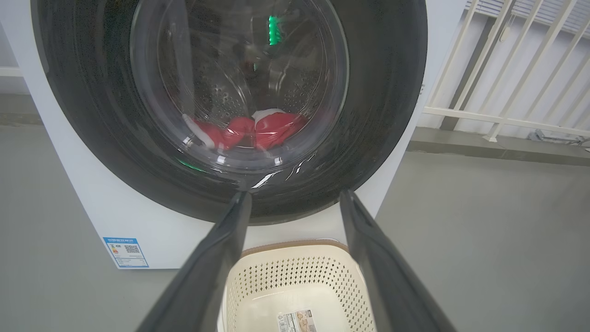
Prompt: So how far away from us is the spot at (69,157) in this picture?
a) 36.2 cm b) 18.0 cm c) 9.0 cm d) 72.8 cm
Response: a

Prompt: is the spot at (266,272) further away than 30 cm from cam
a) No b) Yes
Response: b

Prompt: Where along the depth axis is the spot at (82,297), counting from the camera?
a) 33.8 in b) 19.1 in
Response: b

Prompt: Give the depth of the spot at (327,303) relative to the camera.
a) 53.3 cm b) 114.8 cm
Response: a

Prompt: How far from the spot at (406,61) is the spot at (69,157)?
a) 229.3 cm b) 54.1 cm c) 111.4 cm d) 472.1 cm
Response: b

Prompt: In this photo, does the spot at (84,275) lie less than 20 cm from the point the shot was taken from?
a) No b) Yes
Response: a

